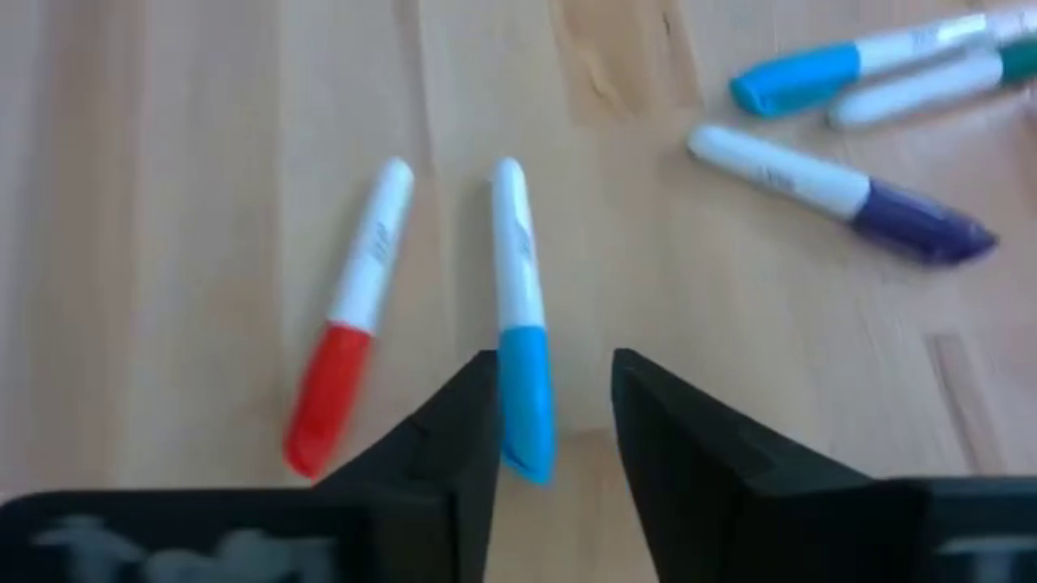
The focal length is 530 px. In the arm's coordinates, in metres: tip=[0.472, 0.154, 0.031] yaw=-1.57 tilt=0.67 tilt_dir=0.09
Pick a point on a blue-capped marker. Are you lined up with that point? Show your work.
Blue-capped marker: at (519, 316)
Spot straight below the gripper: (561, 396)
Offset right in the picture ≈ -0.011 m
Offset up in the picture ≈ 0.019 m
Picture right, in the arm's axes = (cos(yaw), sin(yaw)) = (cos(-1.57), sin(-1.57)) = (0.001, -1.000)
Picture up, in the arm's axes = (-sin(yaw), cos(yaw)) = (1.000, 0.001)
Move = offset right · picture right + offset up · picture up = -0.011 · (0.001, -1.000) + 0.019 · (1.000, 0.001) = (0.019, 0.011) m
Goal = tip + move = (0.472, 0.154) + (0.019, 0.011) = (0.491, 0.165) m
Distance to move = √(0.019² + 0.011²) = 0.022 m
Lined up (within 0.02 m)? 0.022 ≥ 0.02, so no
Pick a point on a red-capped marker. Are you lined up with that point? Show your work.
Red-capped marker: at (345, 324)
Spot straight below the gripper: (561, 396)
Offset right in the picture ≈ -0.057 m
Offset up in the picture ≈ 0.017 m
Picture right, in the arm's axes = (cos(yaw), sin(yaw)) = (cos(-1.57), sin(-1.57)) = (0.001, -1.000)
Picture up, in the arm's axes = (-sin(yaw), cos(yaw)) = (1.000, 0.001)
Move = offset right · picture right + offset up · picture up = -0.057 · (0.001, -1.000) + 0.017 · (1.000, 0.001) = (0.017, 0.057) m
Goal = tip + move = (0.472, 0.154) + (0.017, 0.057) = (0.489, 0.211) m
Distance to move = √(0.017² + 0.057²) = 0.059 m
Lined up (within 0.02 m)? 0.059 ≥ 0.02, so no
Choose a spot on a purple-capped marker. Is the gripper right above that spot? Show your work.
Purple-capped marker: at (851, 193)
Spot straight below the gripper: (561, 396)
Offset right in the picture ≈ 0.082 m
Offset up in the picture ≈ 0.054 m
Picture right, in the arm's axes = (cos(yaw), sin(yaw)) = (cos(-1.57), sin(-1.57)) = (0.001, -1.000)
Picture up, in the arm's axes = (-sin(yaw), cos(yaw)) = (1.000, 0.001)
Move = offset right · picture right + offset up · picture up = 0.082 · (0.001, -1.000) + 0.054 · (1.000, 0.001) = (0.054, -0.082) m
Goal = tip + move = (0.472, 0.154) + (0.054, -0.082) = (0.526, 0.072) m
Distance to move = √(0.054² + (-0.082)²) = 0.098 m
Lined up (within 0.02 m)? 0.098 ≥ 0.02, so no
